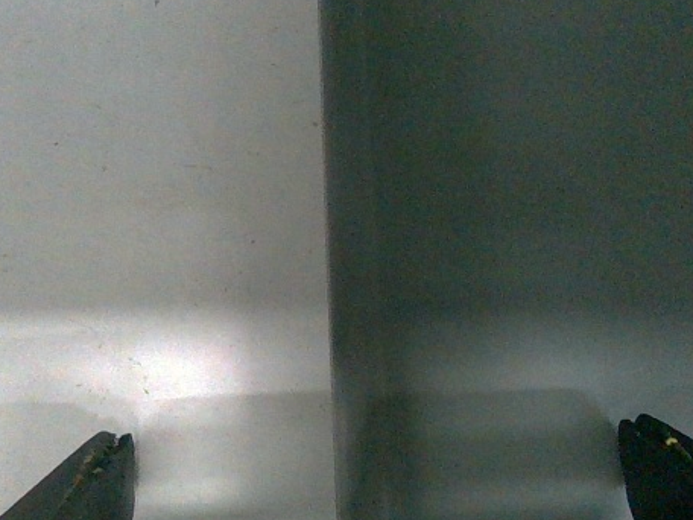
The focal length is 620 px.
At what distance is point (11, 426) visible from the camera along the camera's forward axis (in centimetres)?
9.9

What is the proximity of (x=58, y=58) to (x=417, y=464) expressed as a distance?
0.317 ft

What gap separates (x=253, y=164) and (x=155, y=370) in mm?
39

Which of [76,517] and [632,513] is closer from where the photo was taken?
[76,517]

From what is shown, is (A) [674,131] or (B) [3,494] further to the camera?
(A) [674,131]

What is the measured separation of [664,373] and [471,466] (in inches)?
1.48

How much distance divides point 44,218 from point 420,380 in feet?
0.233

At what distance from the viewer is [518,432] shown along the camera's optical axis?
10.4cm

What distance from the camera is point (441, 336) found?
106mm

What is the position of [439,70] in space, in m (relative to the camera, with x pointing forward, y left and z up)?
(0.116, -0.017, 0.034)

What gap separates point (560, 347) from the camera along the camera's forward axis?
4.22 inches

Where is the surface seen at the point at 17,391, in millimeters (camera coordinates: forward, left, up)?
(101, 56, -22)

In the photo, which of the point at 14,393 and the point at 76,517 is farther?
the point at 14,393

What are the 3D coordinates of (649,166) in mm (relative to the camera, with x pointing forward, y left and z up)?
(116, -55, 17)

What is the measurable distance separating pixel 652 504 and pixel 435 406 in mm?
36

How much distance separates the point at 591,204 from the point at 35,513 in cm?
10.1

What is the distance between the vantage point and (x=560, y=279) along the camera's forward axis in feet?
0.361

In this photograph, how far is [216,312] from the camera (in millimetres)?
104

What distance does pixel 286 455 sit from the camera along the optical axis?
0.325ft

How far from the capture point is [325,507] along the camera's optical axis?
9.7 cm

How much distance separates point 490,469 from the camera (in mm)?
102
